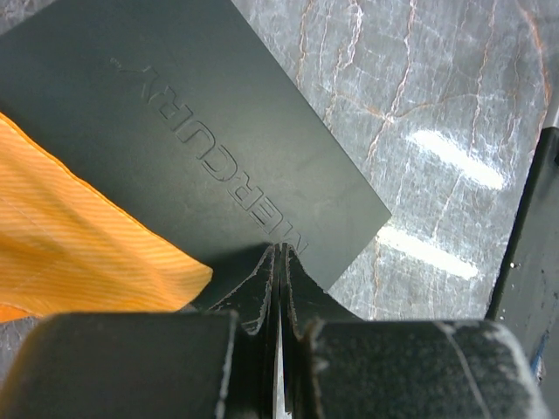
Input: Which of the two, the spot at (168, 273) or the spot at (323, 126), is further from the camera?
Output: the spot at (323, 126)
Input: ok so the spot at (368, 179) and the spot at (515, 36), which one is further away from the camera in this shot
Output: the spot at (515, 36)
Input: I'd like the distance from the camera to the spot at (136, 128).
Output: 5.2 inches
